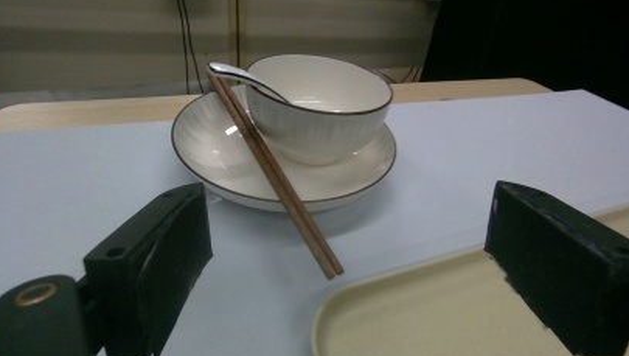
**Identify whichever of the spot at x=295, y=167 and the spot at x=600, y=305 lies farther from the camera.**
the spot at x=295, y=167

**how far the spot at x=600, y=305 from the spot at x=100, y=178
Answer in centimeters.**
29 cm

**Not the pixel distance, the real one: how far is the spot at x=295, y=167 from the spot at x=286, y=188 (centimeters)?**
7 cm

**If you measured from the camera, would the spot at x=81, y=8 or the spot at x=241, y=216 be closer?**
the spot at x=241, y=216

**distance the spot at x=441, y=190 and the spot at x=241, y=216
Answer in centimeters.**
17 cm

